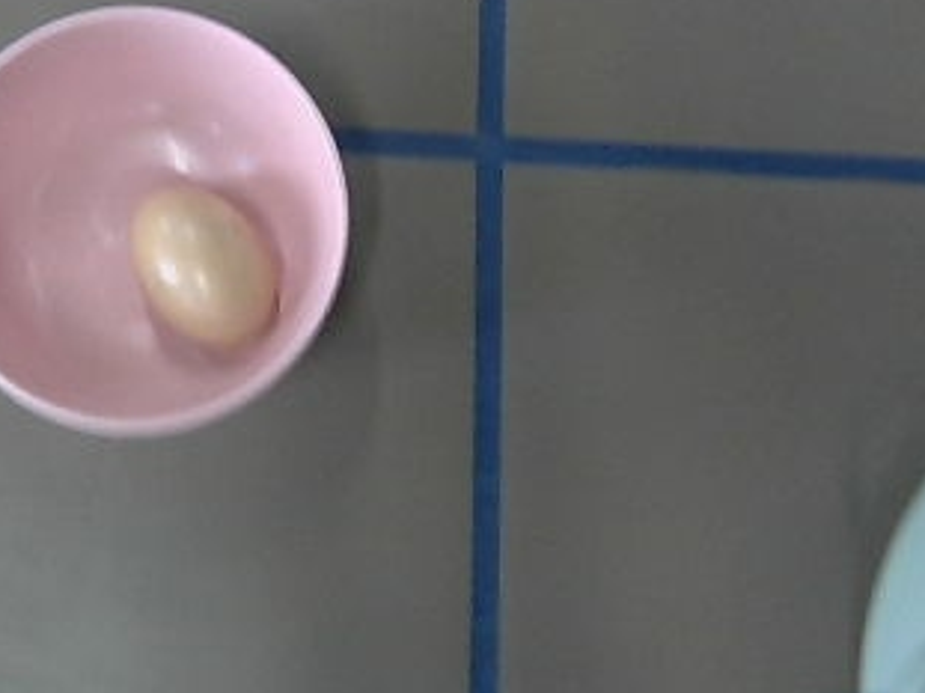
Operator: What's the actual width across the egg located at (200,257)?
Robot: 4 cm
